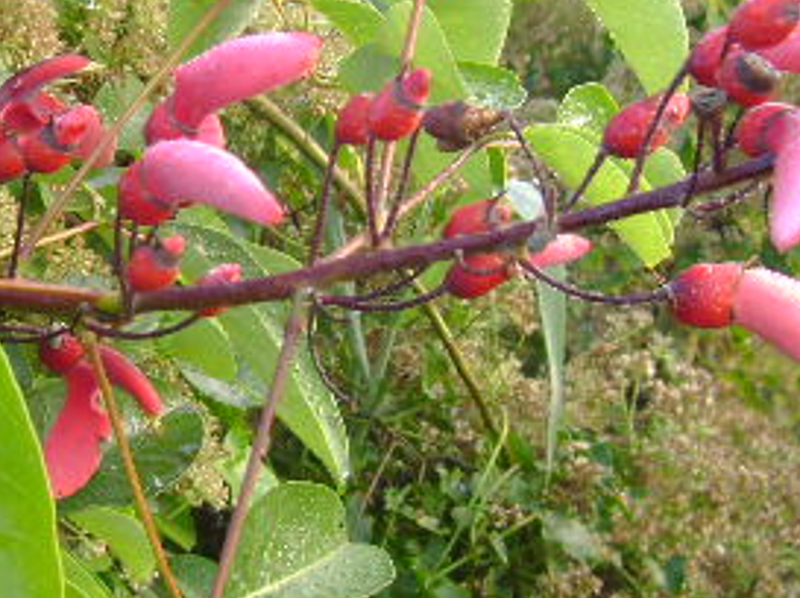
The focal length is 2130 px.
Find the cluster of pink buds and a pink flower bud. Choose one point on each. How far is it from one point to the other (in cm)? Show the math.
Cluster of pink buds: at (86, 408), depth ≈ 52.7 cm
Pink flower bud: at (772, 318), depth ≈ 46.7 cm
Difference across the image ≈ 15.5 cm
Depth difference = 52.7 − 46.7 = 6.0 cm
Straight-line distance = √(difference across the image² + depth difference²) = √(15.5² + 6.0²) = 16.6 cm
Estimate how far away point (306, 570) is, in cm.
58.9
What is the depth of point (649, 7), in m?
0.523
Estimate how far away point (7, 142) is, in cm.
53.4
